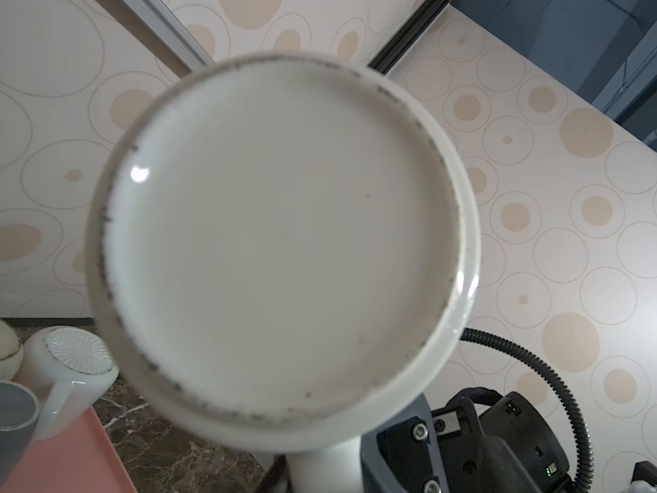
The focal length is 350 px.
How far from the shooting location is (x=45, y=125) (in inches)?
18.61

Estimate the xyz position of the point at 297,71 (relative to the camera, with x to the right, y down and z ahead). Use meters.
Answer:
(-0.006, -0.032, 0.073)

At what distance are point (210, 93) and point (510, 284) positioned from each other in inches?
27.58

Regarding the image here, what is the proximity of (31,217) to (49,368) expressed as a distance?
0.687 ft

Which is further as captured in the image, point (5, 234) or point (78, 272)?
point (78, 272)

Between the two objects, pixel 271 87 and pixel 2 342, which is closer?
pixel 271 87

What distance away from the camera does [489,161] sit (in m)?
0.70

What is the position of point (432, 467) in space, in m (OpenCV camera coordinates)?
(0.044, 0.086, 0.140)

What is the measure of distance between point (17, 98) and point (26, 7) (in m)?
0.09

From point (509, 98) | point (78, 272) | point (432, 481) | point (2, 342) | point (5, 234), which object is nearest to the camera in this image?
point (432, 481)

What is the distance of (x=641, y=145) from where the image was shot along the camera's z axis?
619 mm

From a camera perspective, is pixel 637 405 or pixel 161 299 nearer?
pixel 161 299

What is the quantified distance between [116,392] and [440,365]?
25.25 inches

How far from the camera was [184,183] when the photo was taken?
0.07m

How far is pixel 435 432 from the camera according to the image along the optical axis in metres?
0.15

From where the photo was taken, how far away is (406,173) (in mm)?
69

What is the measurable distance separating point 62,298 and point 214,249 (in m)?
0.71

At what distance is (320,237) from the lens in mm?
69

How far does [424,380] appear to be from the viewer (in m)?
0.06

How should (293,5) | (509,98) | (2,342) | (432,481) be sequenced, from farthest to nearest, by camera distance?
(509,98) → (293,5) → (2,342) → (432,481)

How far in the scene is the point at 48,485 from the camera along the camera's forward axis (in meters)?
0.42

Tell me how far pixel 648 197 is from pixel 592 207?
0.353 ft

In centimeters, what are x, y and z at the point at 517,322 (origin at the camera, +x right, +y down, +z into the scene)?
(36.9, 13.9, 63.7)
